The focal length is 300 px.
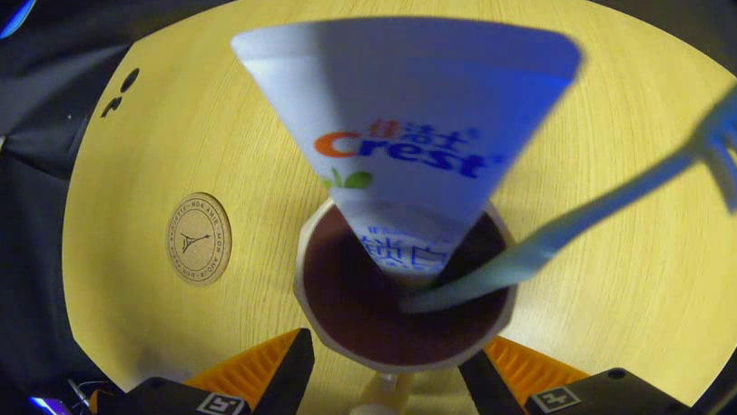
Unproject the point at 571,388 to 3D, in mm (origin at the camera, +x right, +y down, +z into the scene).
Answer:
(65, 67, 59)

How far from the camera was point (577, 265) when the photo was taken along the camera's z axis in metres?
0.161

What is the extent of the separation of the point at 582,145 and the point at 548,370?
17.7 cm

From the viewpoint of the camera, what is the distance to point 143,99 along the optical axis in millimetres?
310

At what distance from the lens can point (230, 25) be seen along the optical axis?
283mm

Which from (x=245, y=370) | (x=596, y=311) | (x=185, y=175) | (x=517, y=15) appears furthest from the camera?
(x=185, y=175)

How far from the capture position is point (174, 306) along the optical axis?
24.2 centimetres

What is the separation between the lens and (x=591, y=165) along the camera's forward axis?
0.545 feet

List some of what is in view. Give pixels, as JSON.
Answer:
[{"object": "cup", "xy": [402, 345]}]

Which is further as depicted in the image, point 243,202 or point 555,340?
point 243,202

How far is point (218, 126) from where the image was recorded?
254mm

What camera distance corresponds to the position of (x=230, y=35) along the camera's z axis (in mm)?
278

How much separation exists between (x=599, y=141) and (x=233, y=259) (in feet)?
1.039

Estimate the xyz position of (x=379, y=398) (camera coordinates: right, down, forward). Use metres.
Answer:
(0.004, 0.090, 0.097)

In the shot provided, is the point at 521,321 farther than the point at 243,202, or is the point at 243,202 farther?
the point at 243,202

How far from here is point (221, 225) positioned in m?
0.236

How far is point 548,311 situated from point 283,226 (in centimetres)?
20.8

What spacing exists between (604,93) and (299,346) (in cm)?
29.8
